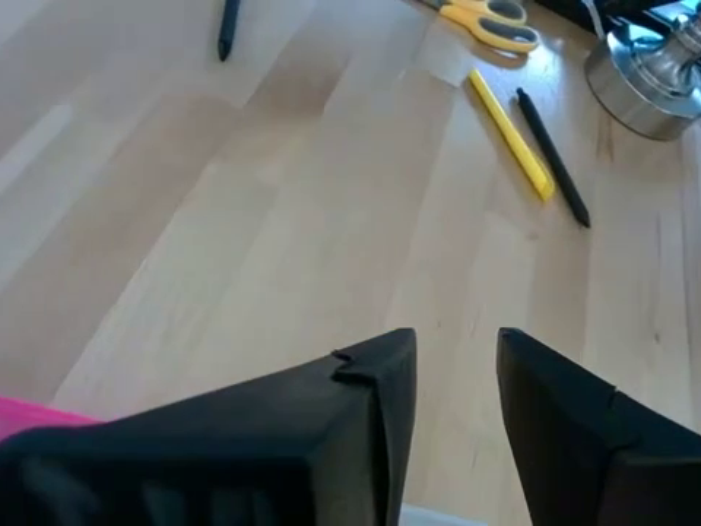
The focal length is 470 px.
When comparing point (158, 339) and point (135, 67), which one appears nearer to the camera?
point (158, 339)

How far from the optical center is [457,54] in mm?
429

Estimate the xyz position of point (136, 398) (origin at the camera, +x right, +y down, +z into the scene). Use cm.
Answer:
(-10.5, 6.7, 24.4)

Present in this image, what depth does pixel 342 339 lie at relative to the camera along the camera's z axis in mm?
282

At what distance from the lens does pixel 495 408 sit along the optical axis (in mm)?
286

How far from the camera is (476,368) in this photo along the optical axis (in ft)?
0.967

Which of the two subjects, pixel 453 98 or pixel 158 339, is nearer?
pixel 158 339

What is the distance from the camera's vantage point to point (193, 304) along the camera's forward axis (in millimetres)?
271

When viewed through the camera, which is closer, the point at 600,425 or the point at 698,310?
the point at 600,425

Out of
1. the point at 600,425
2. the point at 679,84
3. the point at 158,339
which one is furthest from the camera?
the point at 679,84

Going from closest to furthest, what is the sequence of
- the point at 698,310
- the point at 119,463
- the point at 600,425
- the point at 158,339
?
the point at 119,463 → the point at 600,425 → the point at 158,339 → the point at 698,310

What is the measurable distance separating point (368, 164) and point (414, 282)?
0.096 metres

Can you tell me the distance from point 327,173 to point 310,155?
18 mm

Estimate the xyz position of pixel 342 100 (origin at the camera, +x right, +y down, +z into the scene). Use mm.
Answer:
(-5, -125, 367)

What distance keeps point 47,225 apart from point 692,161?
558 millimetres

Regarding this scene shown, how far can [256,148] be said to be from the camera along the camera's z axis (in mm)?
328

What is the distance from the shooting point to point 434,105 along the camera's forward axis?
0.392 meters

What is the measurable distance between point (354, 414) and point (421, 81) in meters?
0.389

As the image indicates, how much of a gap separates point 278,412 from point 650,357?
368mm

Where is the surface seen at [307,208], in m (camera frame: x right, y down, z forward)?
(-0.028, -0.036, 0.317)

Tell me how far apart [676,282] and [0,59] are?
51.4 centimetres

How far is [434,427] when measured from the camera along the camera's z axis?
0.272 metres

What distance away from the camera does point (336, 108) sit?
0.362 metres
